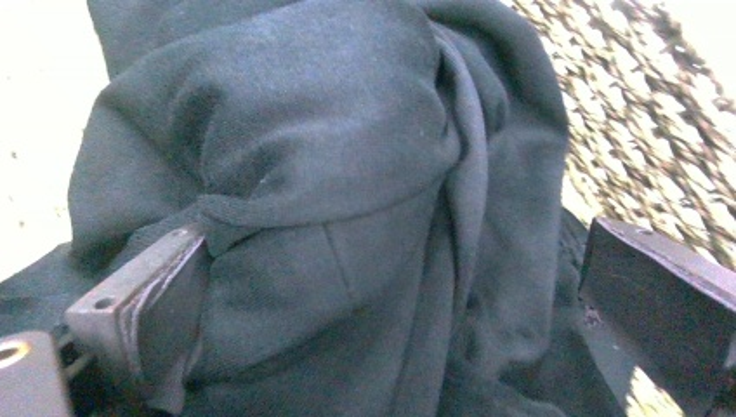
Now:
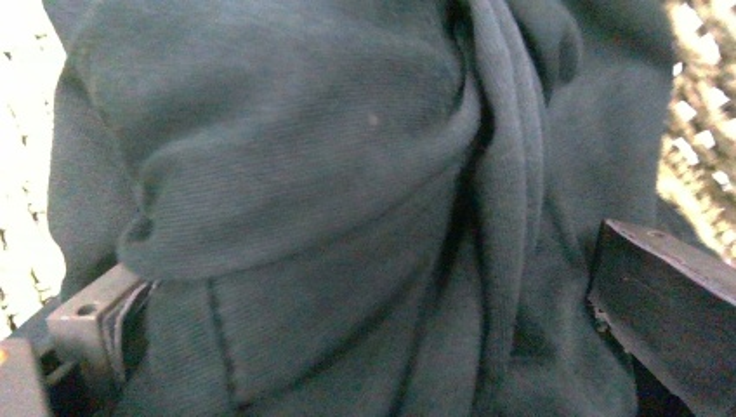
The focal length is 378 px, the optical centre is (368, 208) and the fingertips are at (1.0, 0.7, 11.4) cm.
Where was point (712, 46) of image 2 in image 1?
[599, 108]
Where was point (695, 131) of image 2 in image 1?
[593, 167]
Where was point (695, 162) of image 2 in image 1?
[596, 190]
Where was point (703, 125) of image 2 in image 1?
[599, 163]
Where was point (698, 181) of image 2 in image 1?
[600, 205]
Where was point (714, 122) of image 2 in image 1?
[605, 161]
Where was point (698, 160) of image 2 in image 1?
[598, 189]
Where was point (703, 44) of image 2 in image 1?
[594, 107]
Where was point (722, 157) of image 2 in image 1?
[613, 186]
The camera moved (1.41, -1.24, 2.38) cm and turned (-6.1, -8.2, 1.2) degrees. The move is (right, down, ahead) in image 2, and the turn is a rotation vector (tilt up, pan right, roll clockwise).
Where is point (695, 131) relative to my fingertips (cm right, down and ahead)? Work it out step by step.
In image 1: (593, 167)
Lens distortion: small
With the camera's turn undone = (593, 167) rotated by (6.1, 8.2, -1.2) degrees = (678, 113)
Parallax in y = 113 - 131 = -18 px
Pixels from centre = 113 - 208 = -95 px
Depth = (focal length * move down - pixels from centre * move ahead) / parallax = (378 * (-1.24) - (-95) * 2.38) / (-18) = (-468.72 - (-226.1)) / (-18) = -242.62 / (-18) = 13.5 cm
Right of the camera = (x - centre x) * depth / focal length = (695 - 368) * 13.5 / 378 = 11.7 cm
Down from the camera = (y - centre y) * depth / focal length = (131 - 208) * 13.5 / 378 = -2.8 cm
Offset = (right, down, depth) - fingertips = (11.7, -2.8, 13.5) - (1.0, 0.7, 11.4) = (10.7, -3.5, 2.1) cm
Between the fingers? no
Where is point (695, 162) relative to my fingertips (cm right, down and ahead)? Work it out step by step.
In image 1: (596, 190)
Lens distortion: small
With the camera's turn undone = (596, 190) rotated by (6.1, 8.2, -1.2) degrees = (680, 139)
Parallax in y = 139 - 162 = -23 px
Pixels from centre = 139 - 208 = -69 px
Depth = (focal length * move down - pixels from centre * move ahead) / parallax = (378 * (-1.24) - (-69) * 2.38) / (-23) = (-468.72 - (-164.22)) / (-23) = -304.5 / (-23) = 13.2 cm
Right of the camera = (x - centre x) * depth / focal length = (695 - 368) * 13.2 / 378 = 11.4 cm
Down from the camera = (y - centre y) * depth / focal length = (162 - 208) * 13.2 / 378 = -1.6 cm
Offset = (right, down, depth) - fingertips = (11.4, -1.6, 13.2) - (1.0, 0.7, 11.4) = (10.4, -2.3, 1.8) cm
Between the fingers? no
